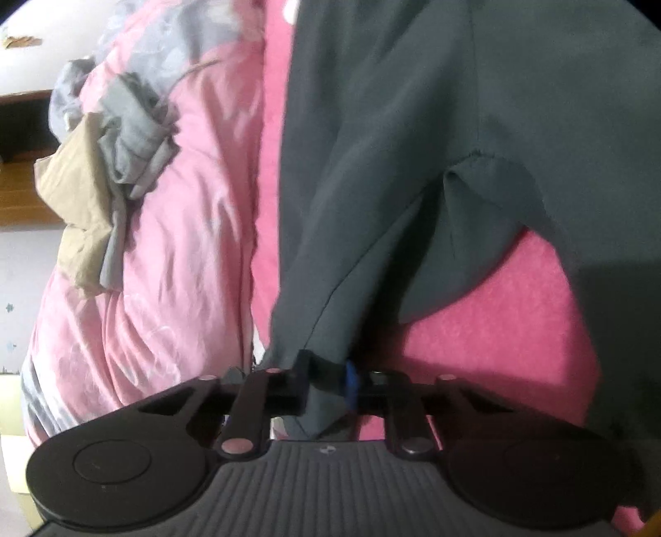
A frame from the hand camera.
the surface at (392, 485)-to-surface at (213, 312) depth gap: 0.254 m
sensor-to-surface at (374, 192) distance: 0.125 m
point-to-point distance the surface at (347, 176)–the surface at (374, 192): 0.014 m
distant one of the surface at (347, 176), the surface at (502, 105): the surface at (347, 176)
the surface at (536, 283) range from camera: 0.101 m
